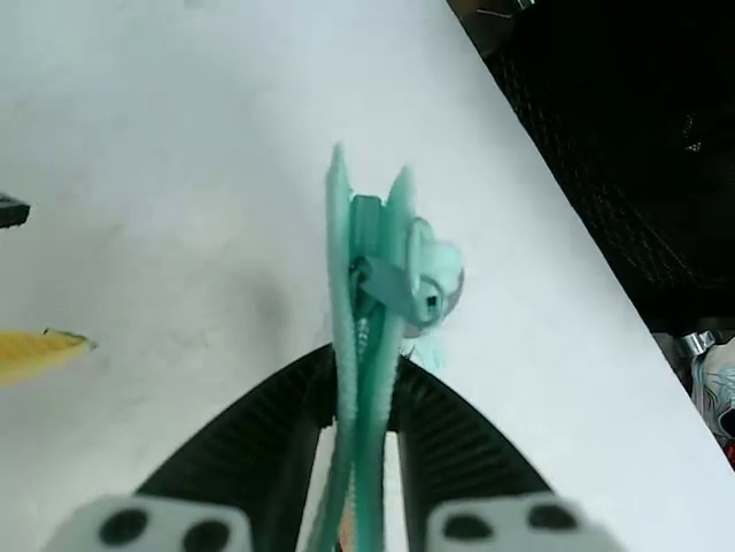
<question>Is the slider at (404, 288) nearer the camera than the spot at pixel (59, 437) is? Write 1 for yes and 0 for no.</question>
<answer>1</answer>
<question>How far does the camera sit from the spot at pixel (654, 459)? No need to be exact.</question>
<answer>Approximately 440 mm</answer>
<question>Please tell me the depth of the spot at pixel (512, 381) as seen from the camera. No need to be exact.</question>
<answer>Approximately 402 mm</answer>
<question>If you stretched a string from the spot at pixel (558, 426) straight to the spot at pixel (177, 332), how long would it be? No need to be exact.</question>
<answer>Approximately 293 mm</answer>
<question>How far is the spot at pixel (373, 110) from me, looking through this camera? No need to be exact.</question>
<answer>Approximately 403 mm</answer>
